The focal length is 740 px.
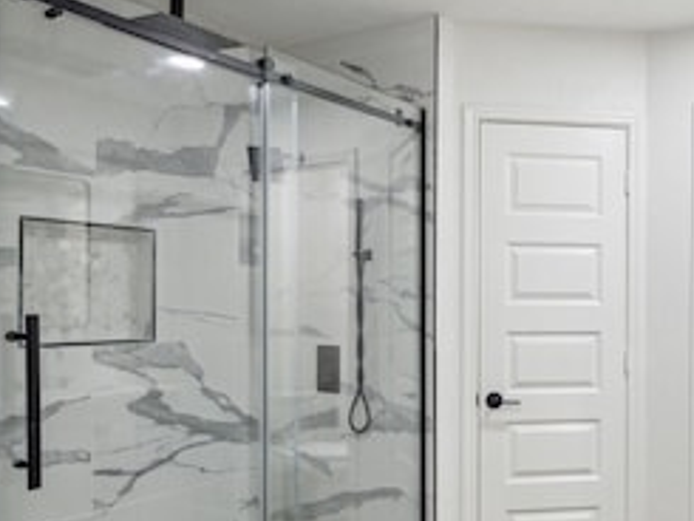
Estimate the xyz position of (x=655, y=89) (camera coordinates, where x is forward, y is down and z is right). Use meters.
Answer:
(2.96, -0.73, 1.30)

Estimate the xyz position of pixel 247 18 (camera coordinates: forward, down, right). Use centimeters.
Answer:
(342, -99, -35)

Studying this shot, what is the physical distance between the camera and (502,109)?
121 inches

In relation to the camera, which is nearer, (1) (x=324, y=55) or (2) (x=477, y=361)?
(2) (x=477, y=361)

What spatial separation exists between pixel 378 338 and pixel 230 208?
77 cm

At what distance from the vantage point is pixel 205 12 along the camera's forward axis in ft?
11.3

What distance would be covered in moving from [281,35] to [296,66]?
85 cm

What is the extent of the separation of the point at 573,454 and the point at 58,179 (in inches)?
82.0

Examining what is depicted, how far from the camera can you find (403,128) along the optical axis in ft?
10.3

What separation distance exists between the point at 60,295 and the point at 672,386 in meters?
2.19

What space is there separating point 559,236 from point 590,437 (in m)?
0.87

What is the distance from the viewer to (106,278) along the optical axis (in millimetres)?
2678

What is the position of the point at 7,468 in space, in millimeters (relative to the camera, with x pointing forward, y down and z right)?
(2264, 566, -843)

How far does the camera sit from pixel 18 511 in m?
2.41

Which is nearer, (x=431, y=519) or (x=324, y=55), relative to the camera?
(x=431, y=519)

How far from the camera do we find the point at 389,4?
307 cm

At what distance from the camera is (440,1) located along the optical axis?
2.98 m

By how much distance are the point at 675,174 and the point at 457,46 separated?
105cm

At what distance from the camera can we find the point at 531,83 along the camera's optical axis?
3.08 meters

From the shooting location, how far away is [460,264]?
10.1 feet
